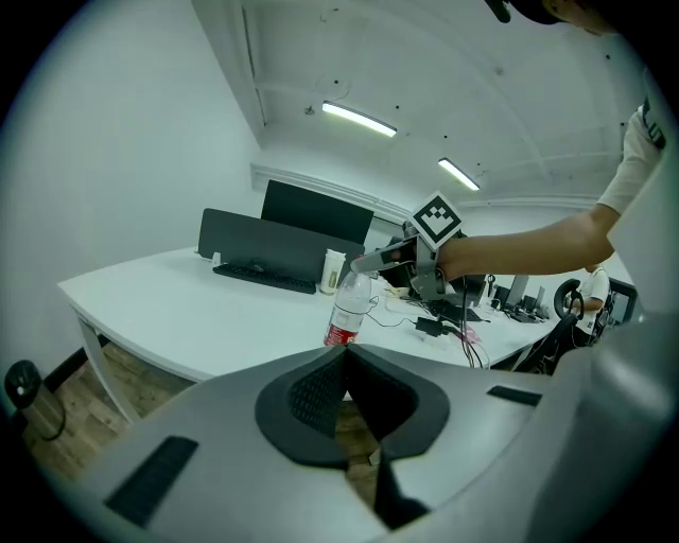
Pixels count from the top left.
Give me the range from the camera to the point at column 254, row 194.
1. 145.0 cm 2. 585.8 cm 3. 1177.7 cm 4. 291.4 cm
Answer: 4
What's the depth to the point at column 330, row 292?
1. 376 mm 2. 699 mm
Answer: 2
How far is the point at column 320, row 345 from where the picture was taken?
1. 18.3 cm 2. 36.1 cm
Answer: 2
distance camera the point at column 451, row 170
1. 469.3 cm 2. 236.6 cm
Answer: 2
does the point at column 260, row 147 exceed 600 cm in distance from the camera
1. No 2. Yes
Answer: 1
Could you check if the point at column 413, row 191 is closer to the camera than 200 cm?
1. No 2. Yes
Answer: 1
